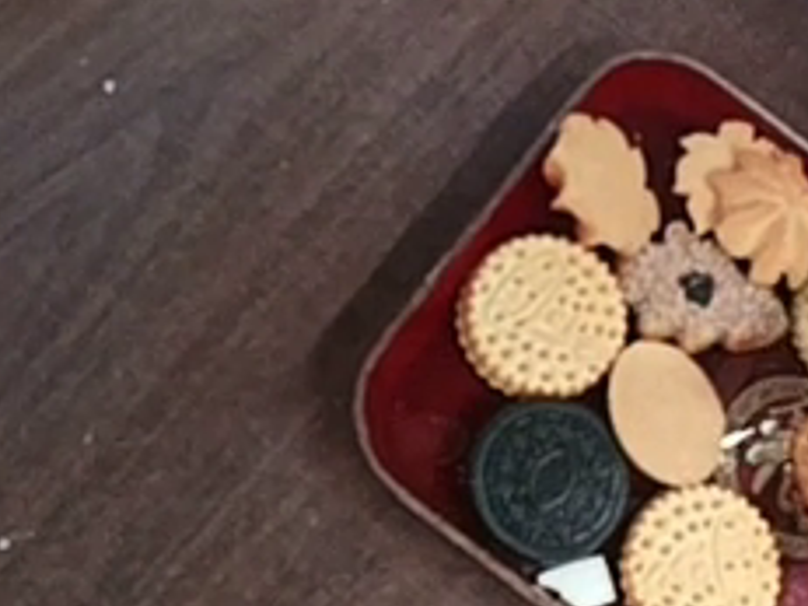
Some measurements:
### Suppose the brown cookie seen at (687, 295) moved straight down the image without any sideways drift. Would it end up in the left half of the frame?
No

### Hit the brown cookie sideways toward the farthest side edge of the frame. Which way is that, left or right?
Left

